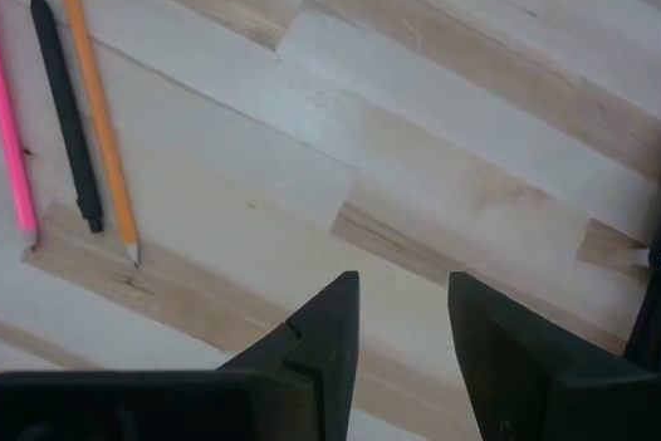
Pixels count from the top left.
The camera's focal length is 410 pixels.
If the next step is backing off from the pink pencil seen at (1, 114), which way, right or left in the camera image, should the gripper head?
Right.
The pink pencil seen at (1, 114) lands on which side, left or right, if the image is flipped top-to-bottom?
Left.
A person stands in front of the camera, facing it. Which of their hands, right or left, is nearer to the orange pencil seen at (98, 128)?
Right.
